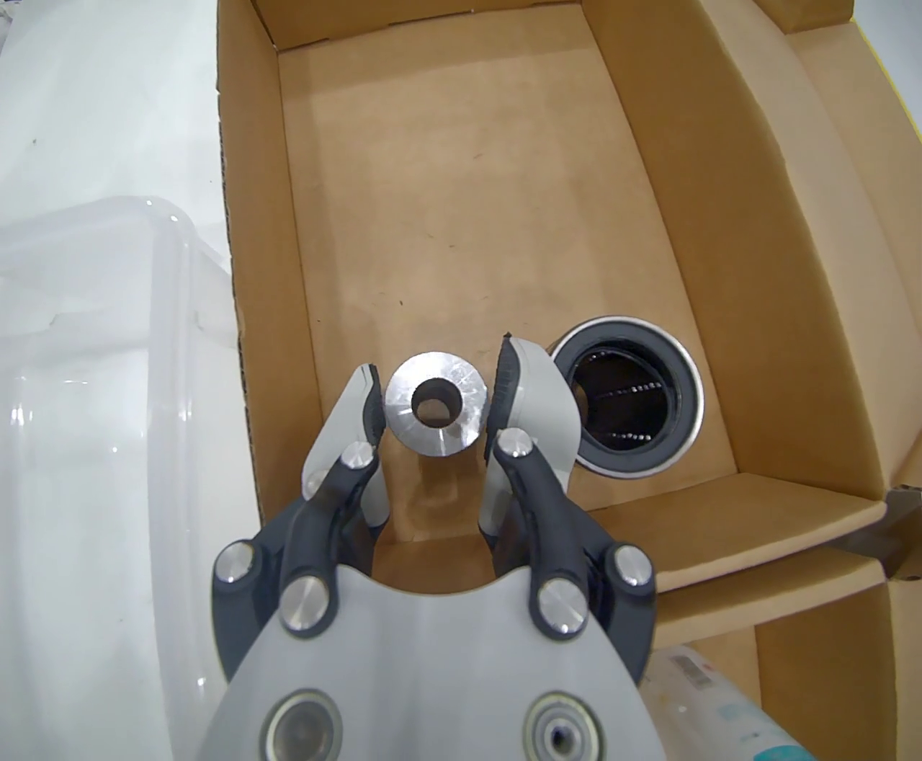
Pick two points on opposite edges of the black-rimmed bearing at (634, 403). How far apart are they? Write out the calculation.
Real size: about 5.1 cm
Opposite edges: (612, 316), (653, 473)
Size in the image = sqrt((653 - 612)^2 + (473 - 316)^2) = 162 px
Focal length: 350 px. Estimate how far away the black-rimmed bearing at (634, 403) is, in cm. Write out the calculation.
Distance = focal length * real size / size in the image = 350 * 5.1 / 162 = 11.0 cm
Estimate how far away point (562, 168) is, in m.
0.192
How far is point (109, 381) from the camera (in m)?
0.187
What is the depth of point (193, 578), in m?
0.080
